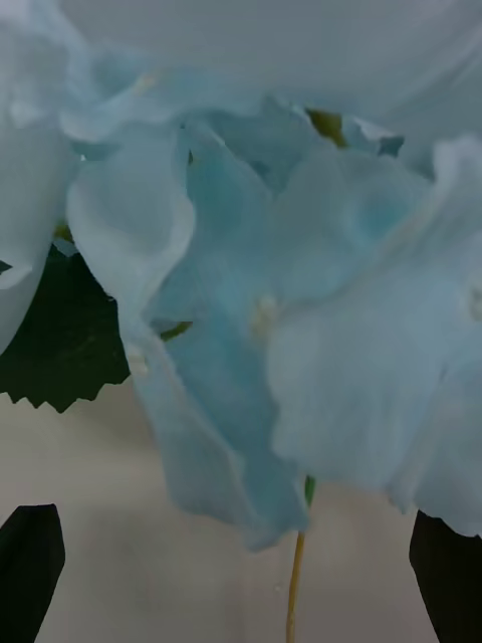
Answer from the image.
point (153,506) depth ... 6 in
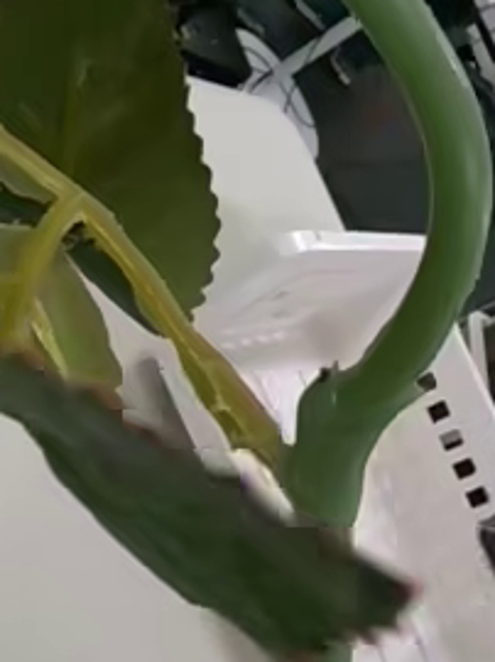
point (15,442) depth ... 19 in
